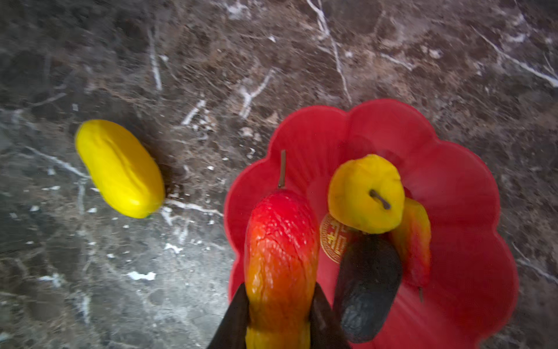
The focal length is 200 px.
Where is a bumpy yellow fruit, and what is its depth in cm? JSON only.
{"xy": [365, 193], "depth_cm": 16.4}
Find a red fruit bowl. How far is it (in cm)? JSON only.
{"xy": [452, 181], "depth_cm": 18.8}
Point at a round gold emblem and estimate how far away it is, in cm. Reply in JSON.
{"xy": [333, 240], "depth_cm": 21.6}
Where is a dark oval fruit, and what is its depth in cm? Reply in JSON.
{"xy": [367, 287], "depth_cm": 16.6}
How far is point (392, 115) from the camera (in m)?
0.20
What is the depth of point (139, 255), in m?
0.22
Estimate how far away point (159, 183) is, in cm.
20.4
